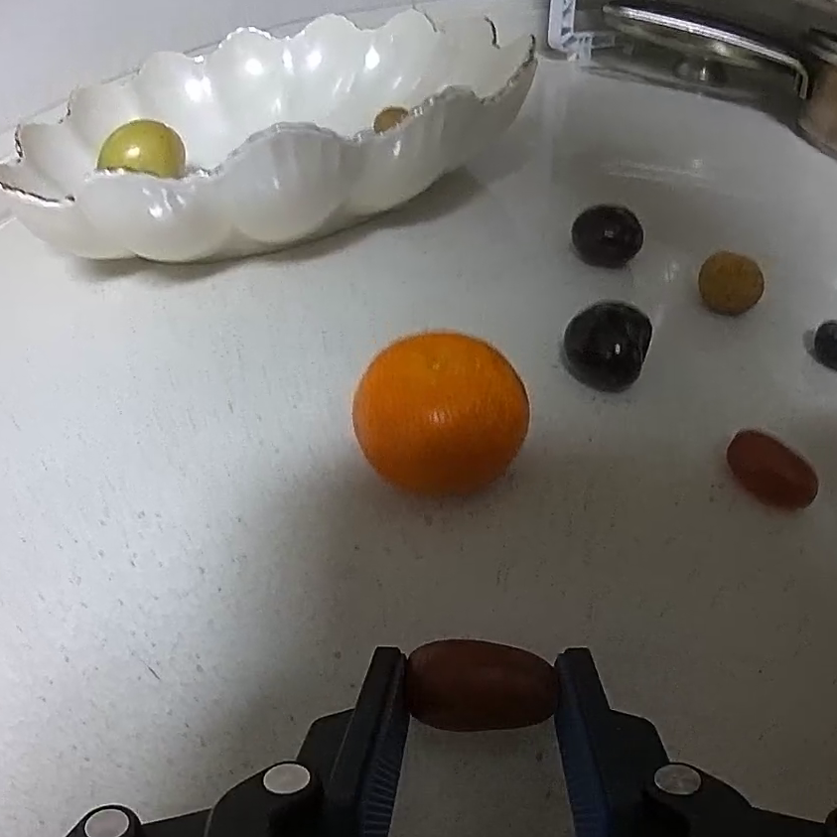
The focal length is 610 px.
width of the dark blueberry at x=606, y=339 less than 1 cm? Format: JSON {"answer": false}
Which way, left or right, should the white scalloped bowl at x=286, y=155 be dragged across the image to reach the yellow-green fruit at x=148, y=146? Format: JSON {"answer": "left"}
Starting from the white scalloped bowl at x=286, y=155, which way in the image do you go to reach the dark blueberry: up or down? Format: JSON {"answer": "down"}
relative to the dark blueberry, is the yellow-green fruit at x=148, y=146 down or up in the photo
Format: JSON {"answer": "up"}
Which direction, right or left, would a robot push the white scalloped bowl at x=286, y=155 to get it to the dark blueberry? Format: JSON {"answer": "right"}
